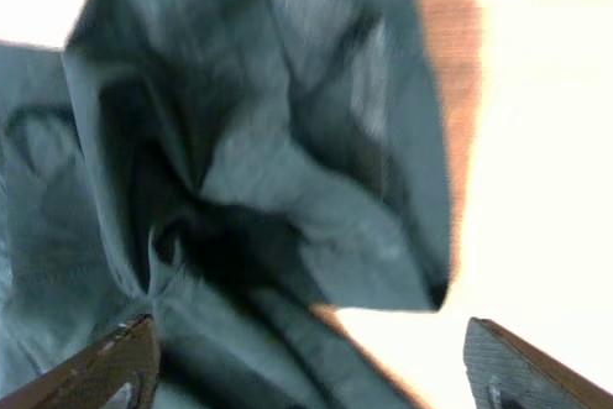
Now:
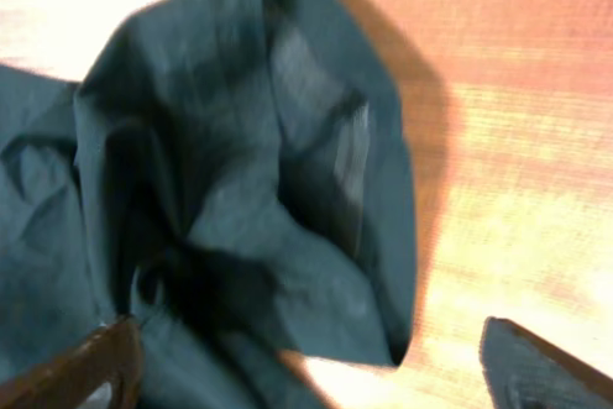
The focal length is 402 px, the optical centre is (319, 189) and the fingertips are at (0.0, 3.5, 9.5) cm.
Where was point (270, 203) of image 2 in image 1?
[283, 145]
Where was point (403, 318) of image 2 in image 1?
[440, 259]
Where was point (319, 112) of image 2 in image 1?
[327, 40]
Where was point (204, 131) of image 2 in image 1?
[206, 77]
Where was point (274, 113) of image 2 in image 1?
[279, 47]
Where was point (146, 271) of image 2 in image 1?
[161, 231]
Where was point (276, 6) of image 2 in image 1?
out of view
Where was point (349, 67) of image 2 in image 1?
out of view
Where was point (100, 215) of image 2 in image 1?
[104, 176]
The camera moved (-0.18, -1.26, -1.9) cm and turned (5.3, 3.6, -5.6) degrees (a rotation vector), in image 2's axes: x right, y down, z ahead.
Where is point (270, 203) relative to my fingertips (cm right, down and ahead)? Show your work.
Match in image 1: (283, 145)
Lens distortion: small
Corrected for the turn = (283, 145) rotated by (-5.3, -3.6, 5.6) degrees = (260, 178)
Shift in y = 178 - 203 = -25 px
Pixels from centre = 178 - 189 = -11 px
Depth = (focal length · move down - pixels from centre · move ahead) / shift = (402 · (-1.26) - (-11) · (-1.9)) / (-25) = (-506.52 - 20.9) / (-25) = -527.42 / (-25) = 21.1 cm
Right of the camera = (x - centre x) · depth / focal length = (270 - 319) · 21.1 / 402 = -2.6 cm
Down from the camera = (y - centre y) · depth / focal length = (203 - 189) · 21.1 / 402 = 0.7 cm
From the fingertips = (right, down, depth) - fingertips = (-2.6, 0.7, 21.1) - (0.0, 3.5, 9.5) = (-2.6, -2.8, 11.6) cm
Between the fingers? no
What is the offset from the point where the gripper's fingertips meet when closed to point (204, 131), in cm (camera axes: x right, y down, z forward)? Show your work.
Match in image 1: (206, 77)
Lens distortion: small
Corrected for the turn = (206, 77) rotated by (-5.3, -3.6, 5.6) degrees = (191, 103)
Shift in y = 103 - 131 = -28 px
Pixels from centre = 103 - 189 = -86 px
Depth = (focal length · move down - pixels from centre · move ahead) / shift = (402 · (-1.26) - (-86) · (-1.9)) / (-28) = (-506.52 - 163.4) / (-28) = -669.92 / (-28) = 23.9 cm
Right of the camera = (x - centre x) · depth / focal length = (204 - 319) · 23.9 / 402 = -6.8 cm
Down from the camera = (y - centre y) · depth / focal length = (131 - 189) · 23.9 / 402 = -3.4 cm
From the fingertips = (right, down, depth) - fingertips = (-6.8, -3.4, 23.9) - (0.0, 3.5, 9.5) = (-6.8, -6.9, 14.4) cm
Between the fingers? no
